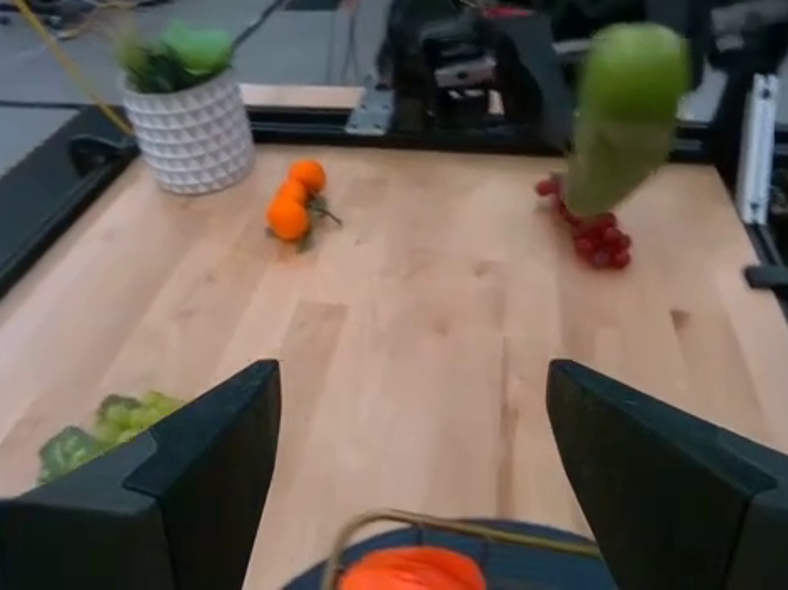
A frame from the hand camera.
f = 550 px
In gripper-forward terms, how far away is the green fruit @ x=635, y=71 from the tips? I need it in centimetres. 9.5
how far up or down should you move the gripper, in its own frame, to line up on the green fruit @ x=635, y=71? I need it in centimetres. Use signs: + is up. 6.3
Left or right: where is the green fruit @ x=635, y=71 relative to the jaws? right
